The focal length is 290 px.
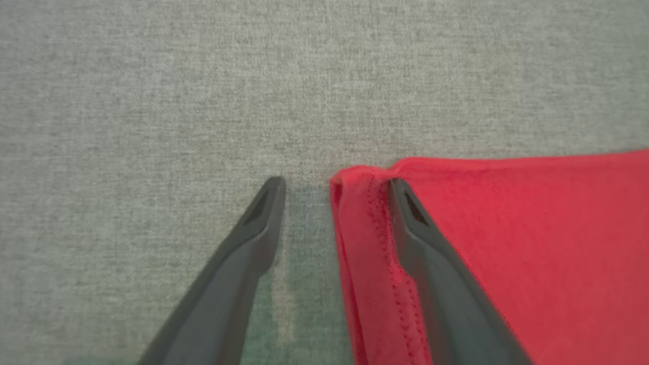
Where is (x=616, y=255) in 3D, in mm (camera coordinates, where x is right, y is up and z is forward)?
(105, -27, 100)

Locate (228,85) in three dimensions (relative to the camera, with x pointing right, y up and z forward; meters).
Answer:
(-0.034, 0.035, 0.104)

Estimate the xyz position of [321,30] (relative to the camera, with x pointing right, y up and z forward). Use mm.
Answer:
(-1, 58, 108)

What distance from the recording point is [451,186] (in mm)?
101

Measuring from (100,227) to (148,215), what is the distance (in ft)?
0.053

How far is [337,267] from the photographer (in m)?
0.097

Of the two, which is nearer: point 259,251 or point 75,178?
point 259,251

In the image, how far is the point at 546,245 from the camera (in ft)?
0.327

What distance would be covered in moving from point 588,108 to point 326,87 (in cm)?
10.1

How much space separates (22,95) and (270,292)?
0.115 metres

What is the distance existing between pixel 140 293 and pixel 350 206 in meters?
0.073

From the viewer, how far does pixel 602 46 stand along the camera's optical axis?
0.112 metres

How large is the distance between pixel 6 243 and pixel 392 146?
5.36 inches

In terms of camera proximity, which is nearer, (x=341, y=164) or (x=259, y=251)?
(x=259, y=251)

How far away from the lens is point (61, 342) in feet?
0.303

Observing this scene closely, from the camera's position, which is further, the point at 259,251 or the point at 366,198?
the point at 366,198

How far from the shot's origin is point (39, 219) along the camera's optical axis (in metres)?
0.097

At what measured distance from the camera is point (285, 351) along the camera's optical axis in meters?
0.094

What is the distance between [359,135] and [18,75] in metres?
0.129

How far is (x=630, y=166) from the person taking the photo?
104mm

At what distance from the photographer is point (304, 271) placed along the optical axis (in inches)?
3.81
